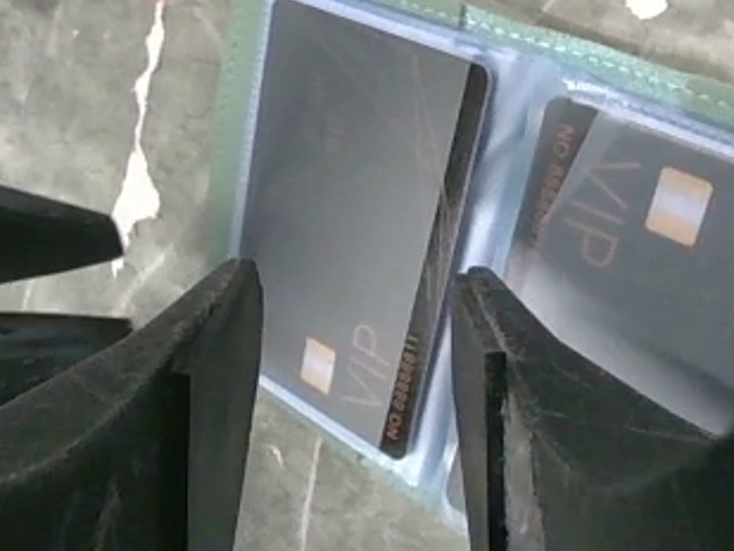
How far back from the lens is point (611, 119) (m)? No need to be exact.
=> 0.15 m
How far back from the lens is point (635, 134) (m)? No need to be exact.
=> 0.15 m
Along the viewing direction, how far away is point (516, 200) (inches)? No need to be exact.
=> 7 in
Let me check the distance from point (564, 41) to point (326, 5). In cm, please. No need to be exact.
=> 5 cm
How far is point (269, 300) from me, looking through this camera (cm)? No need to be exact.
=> 21 cm
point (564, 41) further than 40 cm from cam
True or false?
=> false
